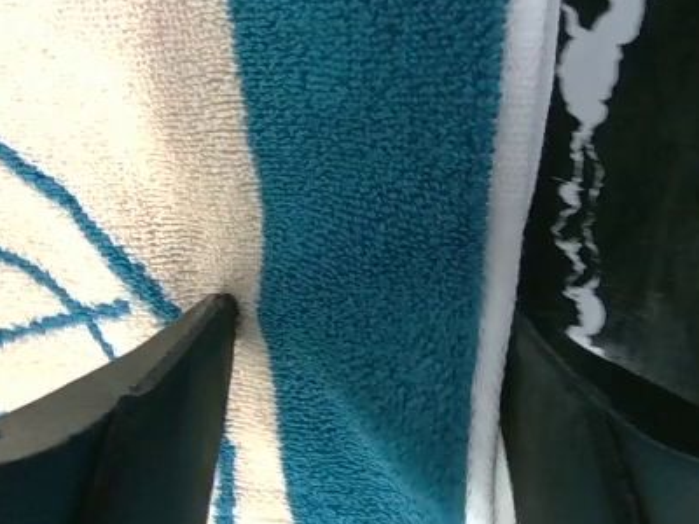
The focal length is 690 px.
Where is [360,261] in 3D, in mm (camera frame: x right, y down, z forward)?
(2, 0, 133)

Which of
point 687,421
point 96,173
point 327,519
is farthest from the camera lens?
point 327,519

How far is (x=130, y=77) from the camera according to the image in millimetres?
130

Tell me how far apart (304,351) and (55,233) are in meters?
0.060

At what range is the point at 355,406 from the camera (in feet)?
0.482

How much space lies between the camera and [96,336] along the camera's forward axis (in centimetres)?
15.8

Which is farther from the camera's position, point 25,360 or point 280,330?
point 25,360

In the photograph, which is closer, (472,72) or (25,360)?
(472,72)

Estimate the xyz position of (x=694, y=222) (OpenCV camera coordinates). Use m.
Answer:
(0.068, -0.008, 0.132)

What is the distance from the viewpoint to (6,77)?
0.137 metres

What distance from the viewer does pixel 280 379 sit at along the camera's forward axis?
0.151m

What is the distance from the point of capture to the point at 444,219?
125 millimetres

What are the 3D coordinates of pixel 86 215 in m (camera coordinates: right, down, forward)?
(-0.056, -0.010, 0.146)

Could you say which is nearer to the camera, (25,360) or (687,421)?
(687,421)

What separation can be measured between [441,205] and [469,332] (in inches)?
1.05

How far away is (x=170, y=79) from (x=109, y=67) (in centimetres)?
1.3

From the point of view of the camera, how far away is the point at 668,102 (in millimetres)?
124

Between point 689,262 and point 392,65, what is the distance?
0.073m

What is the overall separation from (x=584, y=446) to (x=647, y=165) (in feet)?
0.230

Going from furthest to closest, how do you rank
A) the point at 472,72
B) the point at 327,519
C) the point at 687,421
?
1. the point at 327,519
2. the point at 472,72
3. the point at 687,421

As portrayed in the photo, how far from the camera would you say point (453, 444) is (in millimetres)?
144

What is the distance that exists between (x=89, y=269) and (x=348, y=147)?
0.220ft

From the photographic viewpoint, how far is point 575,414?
8.5 centimetres
